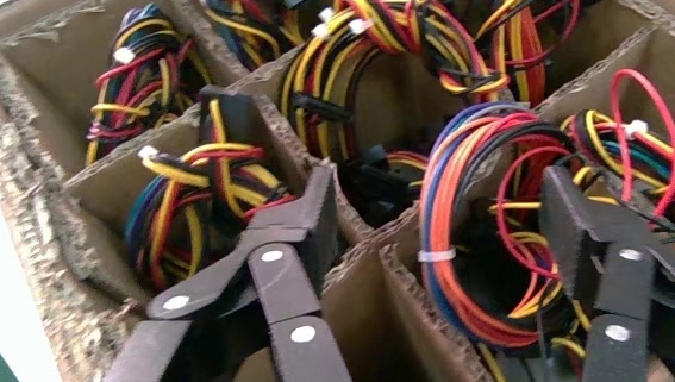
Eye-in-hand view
Operator: dist the spot at 330,20 to the spot at 580,30, in inches?
Robot: Approx. 4.9 in.
Operator: dist the spot at 399,37 to the spot at 419,83, in inches?
Robot: Approx. 2.8 in.
Operator: dist the spot at 67,54 to the spot at 281,135, in inches?
Robot: Approx. 5.2 in.
Operator: Which is the closer of the two, the spot at 580,30 or the spot at 399,37?
Robot: The spot at 399,37.
Operator: Which of the spot at 330,20 and the spot at 419,83 is at the front, depth-wise?
Robot: The spot at 330,20.
Operator: The spot at 487,175: more than 3 in from the lens or not?
Robot: Yes.
Operator: Looking at this photo, what's the depth of the spot at 281,135, in inches?
Robot: Approx. 8.3 in.
Operator: Work out how far the spot at 67,54 is from the camera's viewpoint. (Unit: inches)
Robot: Approx. 10.6 in.
